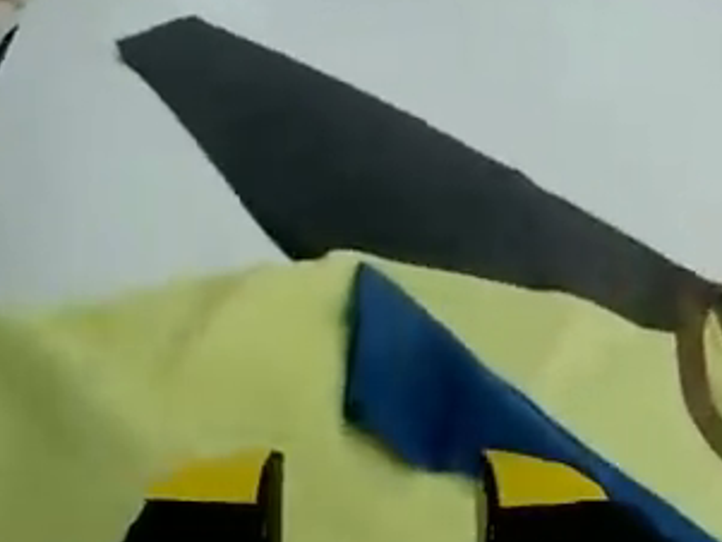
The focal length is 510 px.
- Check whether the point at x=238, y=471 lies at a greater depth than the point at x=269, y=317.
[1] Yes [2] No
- [2] No
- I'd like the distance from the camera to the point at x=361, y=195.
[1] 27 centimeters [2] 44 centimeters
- [1] 27 centimeters
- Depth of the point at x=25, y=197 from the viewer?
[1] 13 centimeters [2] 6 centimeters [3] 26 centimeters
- [3] 26 centimeters
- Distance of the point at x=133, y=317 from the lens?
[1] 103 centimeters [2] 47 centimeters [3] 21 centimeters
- [3] 21 centimeters
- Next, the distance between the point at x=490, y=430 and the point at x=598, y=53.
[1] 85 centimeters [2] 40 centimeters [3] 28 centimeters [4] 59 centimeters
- [2] 40 centimeters
